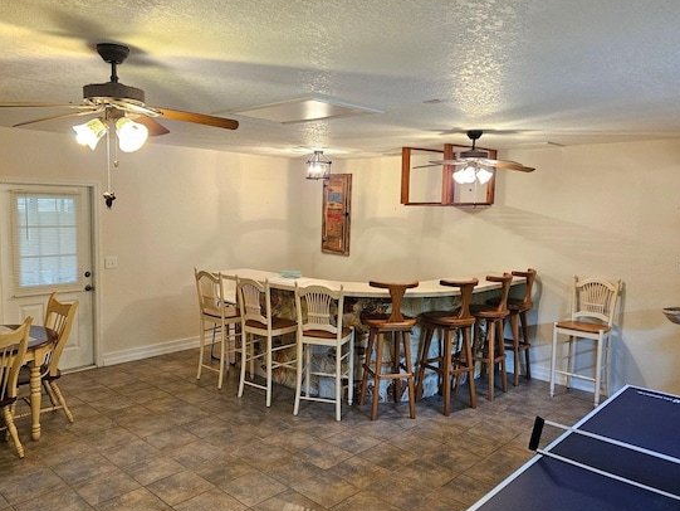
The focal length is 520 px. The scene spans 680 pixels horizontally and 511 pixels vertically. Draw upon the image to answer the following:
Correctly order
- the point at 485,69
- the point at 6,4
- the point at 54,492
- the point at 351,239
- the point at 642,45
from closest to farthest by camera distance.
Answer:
the point at 6,4 < the point at 642,45 < the point at 485,69 < the point at 54,492 < the point at 351,239

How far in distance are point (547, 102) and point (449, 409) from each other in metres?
2.54

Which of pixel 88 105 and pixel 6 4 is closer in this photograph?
pixel 6 4

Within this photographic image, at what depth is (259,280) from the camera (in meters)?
4.89

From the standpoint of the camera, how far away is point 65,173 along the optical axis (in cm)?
496

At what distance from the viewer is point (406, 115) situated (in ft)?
11.9

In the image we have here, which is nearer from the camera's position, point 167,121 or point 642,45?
point 642,45

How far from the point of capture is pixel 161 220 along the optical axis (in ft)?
18.8

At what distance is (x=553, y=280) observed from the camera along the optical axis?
17.3ft

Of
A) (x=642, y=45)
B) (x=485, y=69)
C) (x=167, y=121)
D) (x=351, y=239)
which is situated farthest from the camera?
(x=351, y=239)

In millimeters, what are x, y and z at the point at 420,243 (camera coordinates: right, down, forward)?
(957, -142, 6247)

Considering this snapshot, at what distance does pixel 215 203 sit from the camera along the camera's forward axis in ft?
20.5

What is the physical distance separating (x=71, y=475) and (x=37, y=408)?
2.30 feet

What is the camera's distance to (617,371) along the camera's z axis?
16.1 feet

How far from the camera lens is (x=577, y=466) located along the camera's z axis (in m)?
1.85

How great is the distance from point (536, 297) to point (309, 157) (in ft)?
10.5

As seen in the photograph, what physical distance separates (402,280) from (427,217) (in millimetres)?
839

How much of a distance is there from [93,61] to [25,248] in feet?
10.1

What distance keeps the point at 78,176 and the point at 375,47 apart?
157 inches

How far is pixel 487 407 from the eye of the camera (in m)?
4.54

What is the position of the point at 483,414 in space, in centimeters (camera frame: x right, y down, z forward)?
(119, 133, 436)

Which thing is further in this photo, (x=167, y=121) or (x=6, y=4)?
(x=167, y=121)

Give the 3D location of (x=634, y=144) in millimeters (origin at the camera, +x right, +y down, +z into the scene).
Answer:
(2616, -990, 4746)
